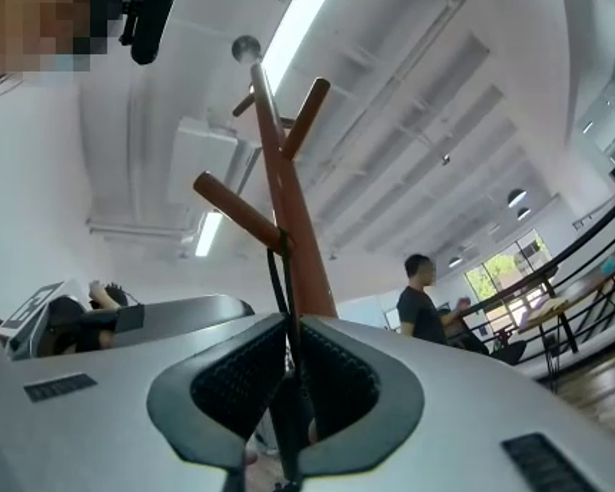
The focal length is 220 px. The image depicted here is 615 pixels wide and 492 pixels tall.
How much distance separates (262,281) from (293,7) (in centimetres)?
384.6

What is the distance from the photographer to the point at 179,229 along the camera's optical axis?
8.192 ft

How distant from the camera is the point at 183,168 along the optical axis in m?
1.59

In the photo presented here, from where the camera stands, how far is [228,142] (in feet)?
4.93

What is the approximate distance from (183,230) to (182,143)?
1.40 m

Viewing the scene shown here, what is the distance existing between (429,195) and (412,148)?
1.39 m

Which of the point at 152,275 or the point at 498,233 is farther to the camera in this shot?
the point at 498,233

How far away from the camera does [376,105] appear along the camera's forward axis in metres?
2.08

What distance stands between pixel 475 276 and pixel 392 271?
2.33 meters

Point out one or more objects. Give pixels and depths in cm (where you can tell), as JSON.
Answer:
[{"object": "rack", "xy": [296, 225]}, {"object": "peg", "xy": [239, 210], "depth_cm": 14.2}, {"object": "strap", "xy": [279, 289]}]

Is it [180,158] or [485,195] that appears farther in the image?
[485,195]

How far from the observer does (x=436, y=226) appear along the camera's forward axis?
480.0cm

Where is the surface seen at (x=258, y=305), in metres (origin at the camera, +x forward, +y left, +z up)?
(3.745, 0.848, -1.051)

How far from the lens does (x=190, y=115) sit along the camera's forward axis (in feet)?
5.20

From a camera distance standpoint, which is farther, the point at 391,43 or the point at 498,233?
the point at 498,233

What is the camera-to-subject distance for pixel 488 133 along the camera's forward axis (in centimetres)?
272.1

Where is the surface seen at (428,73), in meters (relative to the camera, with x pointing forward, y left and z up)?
(1.880, -1.493, 1.982)

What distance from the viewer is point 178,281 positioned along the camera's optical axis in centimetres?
324.3
